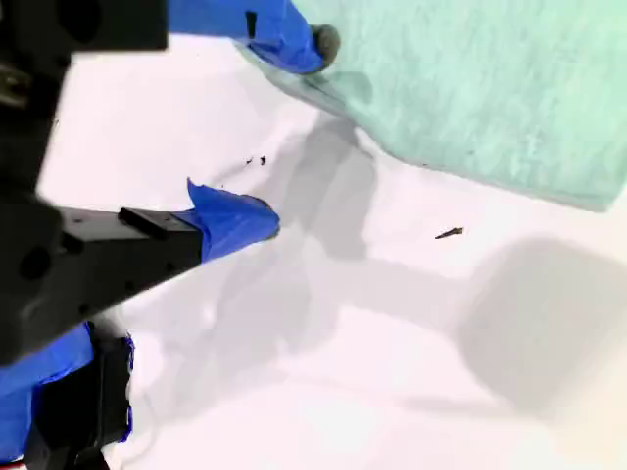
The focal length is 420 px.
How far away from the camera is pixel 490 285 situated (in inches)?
4.92

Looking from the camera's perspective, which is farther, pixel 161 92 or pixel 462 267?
pixel 161 92

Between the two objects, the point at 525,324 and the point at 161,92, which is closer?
the point at 525,324

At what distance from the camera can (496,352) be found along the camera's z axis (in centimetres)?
12.5

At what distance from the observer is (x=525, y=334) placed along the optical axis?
12.0 centimetres

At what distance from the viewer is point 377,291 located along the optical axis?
0.479 ft

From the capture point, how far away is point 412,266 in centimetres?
13.8

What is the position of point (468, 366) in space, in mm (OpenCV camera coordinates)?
(41, 47, 130)

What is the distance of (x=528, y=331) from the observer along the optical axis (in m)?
0.120

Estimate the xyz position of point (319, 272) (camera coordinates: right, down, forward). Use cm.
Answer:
(-0.6, 1.9, 16.0)

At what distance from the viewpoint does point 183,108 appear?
19.8 cm

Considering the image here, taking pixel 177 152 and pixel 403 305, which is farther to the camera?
pixel 177 152

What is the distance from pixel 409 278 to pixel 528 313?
1.43 inches

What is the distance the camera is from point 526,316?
4.72 inches

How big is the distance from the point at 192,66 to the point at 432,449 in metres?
0.192

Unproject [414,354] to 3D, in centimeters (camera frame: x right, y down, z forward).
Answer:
(2.6, 4.7, 14.0)

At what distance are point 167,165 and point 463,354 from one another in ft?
0.536

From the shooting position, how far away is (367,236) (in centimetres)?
14.7

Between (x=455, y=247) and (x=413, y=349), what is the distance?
0.040m

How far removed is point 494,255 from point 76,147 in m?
0.249
